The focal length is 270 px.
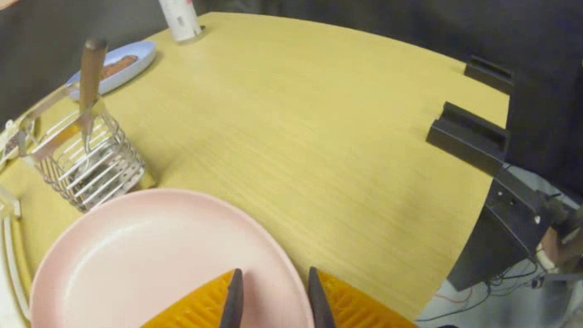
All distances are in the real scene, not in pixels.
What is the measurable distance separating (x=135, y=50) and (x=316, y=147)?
0.524 m

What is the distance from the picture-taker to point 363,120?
0.252 meters

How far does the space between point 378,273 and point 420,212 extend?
59 mm

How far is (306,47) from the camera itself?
0.392 metres

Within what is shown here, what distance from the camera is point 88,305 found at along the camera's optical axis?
13.9cm

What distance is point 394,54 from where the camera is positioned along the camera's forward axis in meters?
0.343

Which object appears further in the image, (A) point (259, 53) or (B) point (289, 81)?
(A) point (259, 53)

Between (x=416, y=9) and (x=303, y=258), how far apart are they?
845 millimetres

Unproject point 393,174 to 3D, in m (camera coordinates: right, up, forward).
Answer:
(0.080, -0.009, 0.204)

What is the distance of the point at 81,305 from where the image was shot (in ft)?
0.450

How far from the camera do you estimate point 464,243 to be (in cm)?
15.2

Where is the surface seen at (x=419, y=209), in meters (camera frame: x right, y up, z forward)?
(0.092, -0.036, 0.178)

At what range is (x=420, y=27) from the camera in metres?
0.666

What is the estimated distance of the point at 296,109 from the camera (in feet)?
0.920

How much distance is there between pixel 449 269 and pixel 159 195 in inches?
8.30

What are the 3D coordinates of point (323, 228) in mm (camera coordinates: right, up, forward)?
(22, -50, 182)

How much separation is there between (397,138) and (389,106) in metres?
0.052

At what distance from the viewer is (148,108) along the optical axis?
0.346m

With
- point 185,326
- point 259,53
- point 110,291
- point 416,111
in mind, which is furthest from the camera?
point 259,53

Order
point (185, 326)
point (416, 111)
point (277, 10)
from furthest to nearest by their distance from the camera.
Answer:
1. point (277, 10)
2. point (416, 111)
3. point (185, 326)

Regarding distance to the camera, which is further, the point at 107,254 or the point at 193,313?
the point at 107,254

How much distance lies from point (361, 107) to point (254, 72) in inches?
6.81

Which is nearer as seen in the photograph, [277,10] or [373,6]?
[373,6]
